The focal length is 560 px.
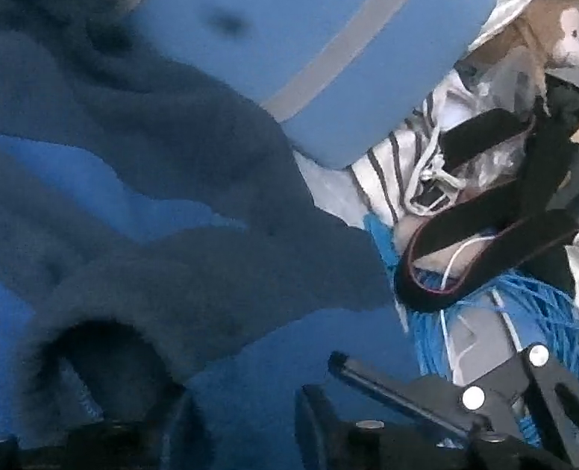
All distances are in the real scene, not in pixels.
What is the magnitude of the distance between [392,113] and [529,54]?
0.275 metres

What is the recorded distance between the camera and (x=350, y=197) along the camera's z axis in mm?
699

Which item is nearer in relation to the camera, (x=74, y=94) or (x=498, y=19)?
(x=74, y=94)

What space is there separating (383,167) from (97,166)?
0.486 meters

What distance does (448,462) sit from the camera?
0.087 m

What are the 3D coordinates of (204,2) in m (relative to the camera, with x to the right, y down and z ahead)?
(-0.066, -0.192, 0.427)

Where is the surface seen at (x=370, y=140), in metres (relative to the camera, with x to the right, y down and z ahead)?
(0.102, -0.118, 0.687)

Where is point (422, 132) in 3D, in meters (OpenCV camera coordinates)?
(0.172, -0.133, 0.698)

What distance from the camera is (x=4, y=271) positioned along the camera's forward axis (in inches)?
6.96

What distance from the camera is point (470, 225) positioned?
2.304ft

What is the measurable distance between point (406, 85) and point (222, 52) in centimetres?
25.9

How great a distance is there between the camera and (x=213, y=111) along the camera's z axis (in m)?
0.386

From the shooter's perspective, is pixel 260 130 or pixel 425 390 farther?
pixel 260 130

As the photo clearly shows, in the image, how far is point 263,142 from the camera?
42.1cm

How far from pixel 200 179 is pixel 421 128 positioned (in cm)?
40.3

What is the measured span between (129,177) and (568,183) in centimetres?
101.6

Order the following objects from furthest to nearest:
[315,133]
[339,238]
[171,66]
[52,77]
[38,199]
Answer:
[315,133]
[339,238]
[171,66]
[52,77]
[38,199]

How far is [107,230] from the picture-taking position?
0.252 meters

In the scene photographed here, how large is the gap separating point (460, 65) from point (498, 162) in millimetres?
144

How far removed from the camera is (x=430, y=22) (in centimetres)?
58.6

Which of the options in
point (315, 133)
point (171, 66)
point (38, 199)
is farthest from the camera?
point (315, 133)

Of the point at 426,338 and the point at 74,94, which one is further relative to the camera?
the point at 426,338

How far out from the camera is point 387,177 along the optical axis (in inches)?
28.09
